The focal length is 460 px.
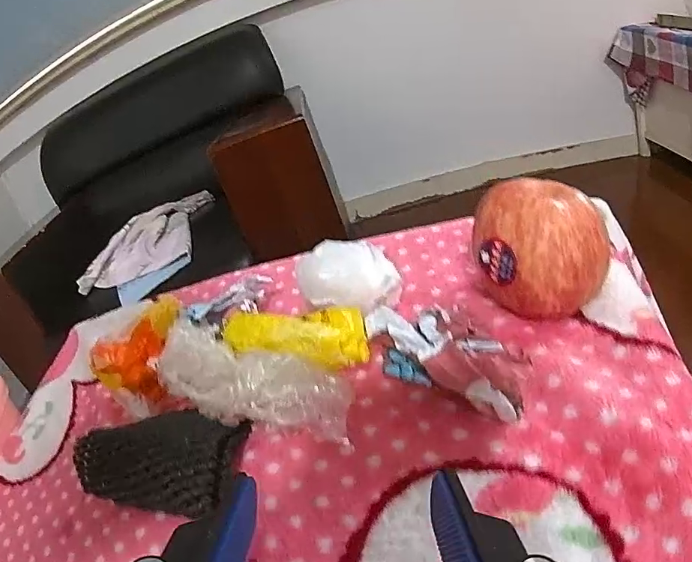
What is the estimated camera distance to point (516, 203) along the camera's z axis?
0.230 m

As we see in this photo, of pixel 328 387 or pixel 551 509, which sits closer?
pixel 551 509

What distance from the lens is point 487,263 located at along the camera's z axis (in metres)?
0.244

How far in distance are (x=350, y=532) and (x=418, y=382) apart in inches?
3.39

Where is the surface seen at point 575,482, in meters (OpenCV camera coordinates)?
(0.096, 0.079, 0.160)

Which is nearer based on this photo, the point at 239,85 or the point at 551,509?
the point at 551,509

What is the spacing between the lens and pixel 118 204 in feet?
4.013

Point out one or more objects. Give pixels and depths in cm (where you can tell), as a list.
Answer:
- yellow wrapper (300, 333): 23.3 cm
- orange wrapper (136, 357): 26.0 cm
- apple (542, 246): 21.9 cm
- clear bubble wrap (258, 378)
- white crumpled bag (348, 270): 27.1 cm
- black foam net (154, 461)

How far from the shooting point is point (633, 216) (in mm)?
1204

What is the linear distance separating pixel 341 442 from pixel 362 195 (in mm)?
1455

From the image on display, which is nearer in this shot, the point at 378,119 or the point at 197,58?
the point at 197,58

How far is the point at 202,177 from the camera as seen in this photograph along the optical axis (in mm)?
1223

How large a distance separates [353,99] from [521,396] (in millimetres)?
1412

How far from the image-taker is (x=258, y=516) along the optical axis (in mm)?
198

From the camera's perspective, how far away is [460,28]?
1324 mm

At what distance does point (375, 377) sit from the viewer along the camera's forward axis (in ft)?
0.833

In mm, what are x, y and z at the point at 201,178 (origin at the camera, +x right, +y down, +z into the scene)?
(-395, -294, 1224)

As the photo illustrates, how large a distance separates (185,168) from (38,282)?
1.665 ft
